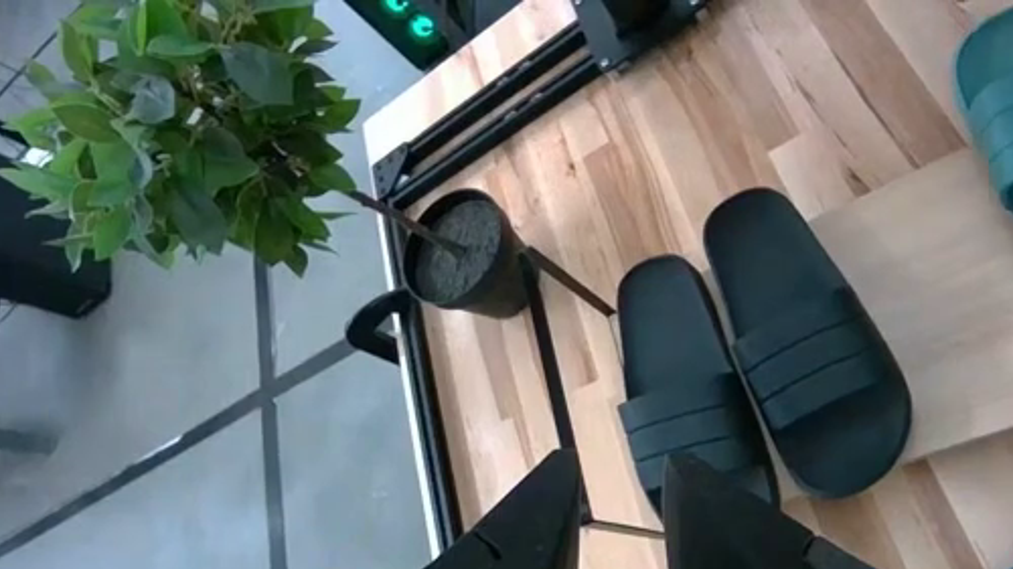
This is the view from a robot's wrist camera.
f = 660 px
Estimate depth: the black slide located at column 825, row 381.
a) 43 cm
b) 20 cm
a
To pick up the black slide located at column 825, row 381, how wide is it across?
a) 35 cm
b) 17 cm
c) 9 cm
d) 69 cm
c
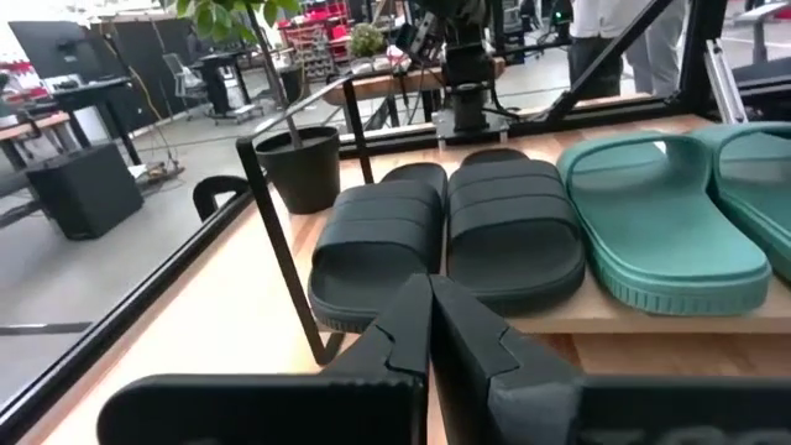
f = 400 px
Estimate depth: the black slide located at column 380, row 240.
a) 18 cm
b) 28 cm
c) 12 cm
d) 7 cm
b
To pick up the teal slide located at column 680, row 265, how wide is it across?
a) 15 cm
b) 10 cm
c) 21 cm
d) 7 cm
b
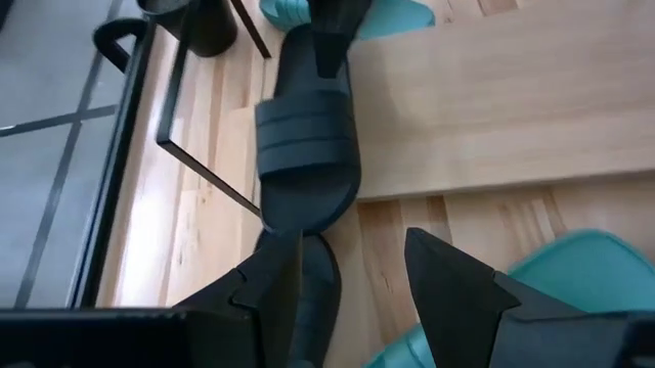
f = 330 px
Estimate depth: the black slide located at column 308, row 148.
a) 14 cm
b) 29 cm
b
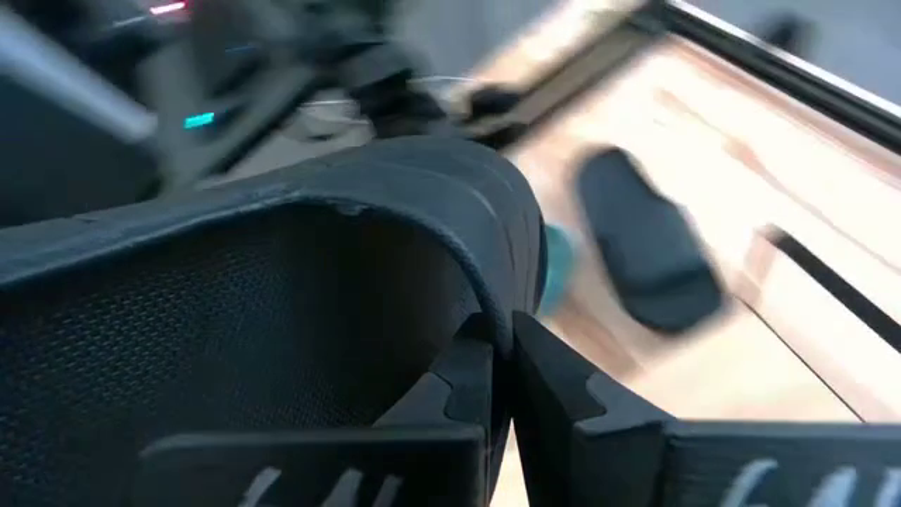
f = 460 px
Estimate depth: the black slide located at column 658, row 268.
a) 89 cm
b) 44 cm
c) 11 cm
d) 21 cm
b
